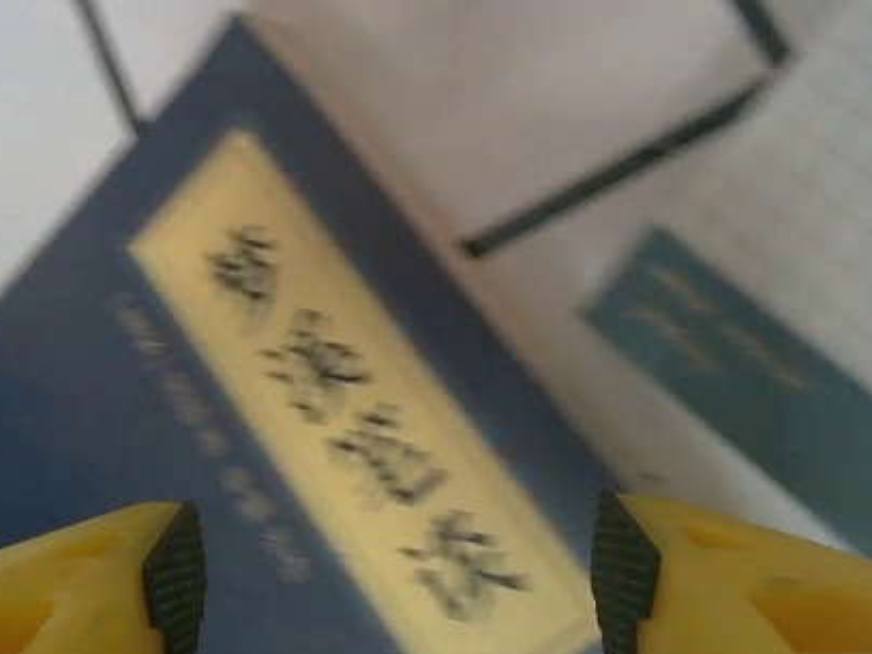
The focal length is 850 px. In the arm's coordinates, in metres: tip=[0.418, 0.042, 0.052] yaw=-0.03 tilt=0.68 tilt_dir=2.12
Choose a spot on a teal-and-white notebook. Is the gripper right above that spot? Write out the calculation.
Teal-and-white notebook: pixel (851, 352)
Going straight down, the gripper lands at: (481, 491)
Offset right in the picture: about 0.047 m
Offset up in the picture: about 0.019 m
Picture right, in the arm's axes = (cos(yaw), sin(yaw)) = (cos(-0.03), sin(-0.03)) = (1.000, -0.030)
Picture up, in the arm's axes = (-sin(yaw), cos(yaw)) = (0.030, 1.000)
Move = offset right * picture right + offset up * picture up = 0.047 * (1.000, -0.030) + 0.019 * (0.030, 1.000) = (0.048, 0.018) m
Target = tip + move = (0.418, 0.042) + (0.048, 0.018) = (0.466, 0.060) m
Length of the move = sqrt(0.048^2 + 0.018^2) = 0.051 m
Lined up (within 0.02 m)? 0.051 >= 0.02, so no
